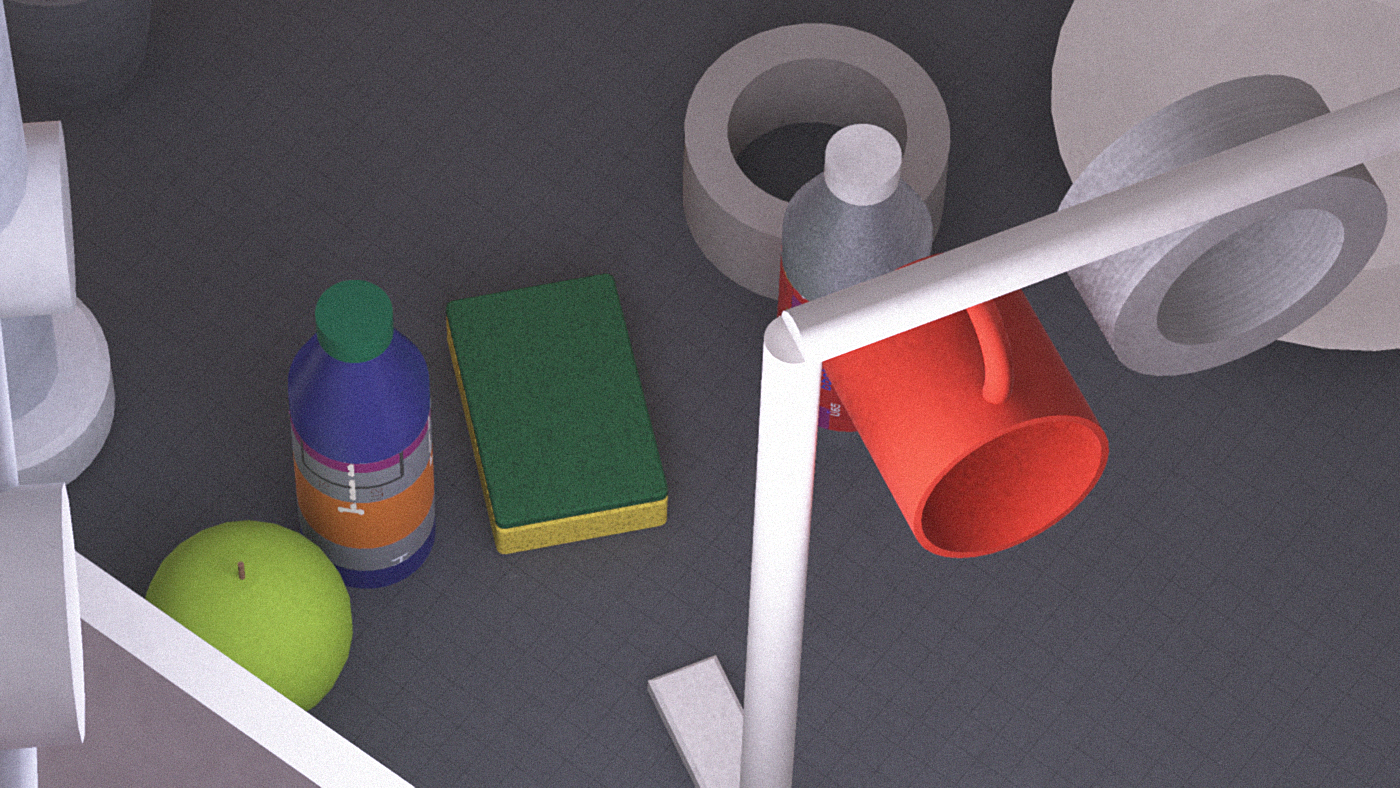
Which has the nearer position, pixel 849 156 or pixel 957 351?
pixel 957 351

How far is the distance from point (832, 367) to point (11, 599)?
0.47m

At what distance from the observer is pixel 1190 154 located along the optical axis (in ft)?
6.29

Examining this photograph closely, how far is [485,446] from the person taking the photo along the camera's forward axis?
7.328 feet

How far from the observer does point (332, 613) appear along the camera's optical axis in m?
2.15

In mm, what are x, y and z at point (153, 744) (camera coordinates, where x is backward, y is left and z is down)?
(-2013, 202, 130)

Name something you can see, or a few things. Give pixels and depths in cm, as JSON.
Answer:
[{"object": "bottle", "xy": [363, 439], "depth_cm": 212.9}]

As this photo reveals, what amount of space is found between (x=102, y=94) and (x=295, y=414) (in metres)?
0.27

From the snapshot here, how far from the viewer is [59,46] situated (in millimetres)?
2297

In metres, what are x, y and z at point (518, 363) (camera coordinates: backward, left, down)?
(-2.255, 0.075, -0.013)

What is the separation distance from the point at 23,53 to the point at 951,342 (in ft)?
1.84

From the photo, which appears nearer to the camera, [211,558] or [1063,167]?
[211,558]

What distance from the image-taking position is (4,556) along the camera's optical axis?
1561 millimetres

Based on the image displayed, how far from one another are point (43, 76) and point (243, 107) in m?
0.09

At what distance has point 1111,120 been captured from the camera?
2.34 metres

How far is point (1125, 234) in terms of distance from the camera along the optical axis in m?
1.87

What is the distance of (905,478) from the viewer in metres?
1.91

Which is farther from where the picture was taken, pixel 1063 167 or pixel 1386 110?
pixel 1063 167
